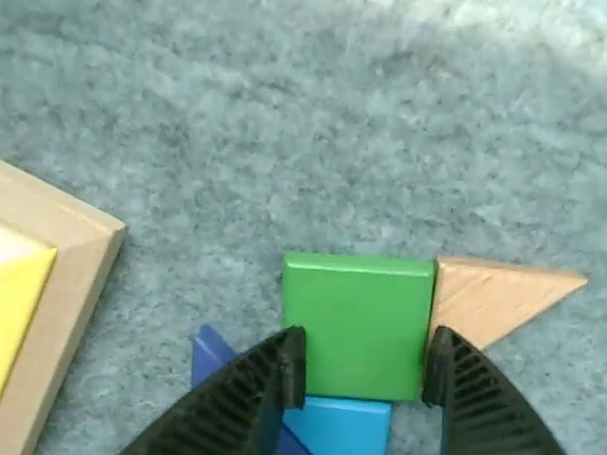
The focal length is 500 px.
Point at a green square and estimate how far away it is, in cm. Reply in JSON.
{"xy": [361, 307], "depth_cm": 11.9}
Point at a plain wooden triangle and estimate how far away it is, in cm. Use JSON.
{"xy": [485, 297], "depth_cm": 12.0}
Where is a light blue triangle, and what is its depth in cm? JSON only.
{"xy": [343, 432], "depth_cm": 12.8}
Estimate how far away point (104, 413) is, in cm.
13.8
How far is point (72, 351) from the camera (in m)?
0.13
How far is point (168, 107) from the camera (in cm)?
11.7
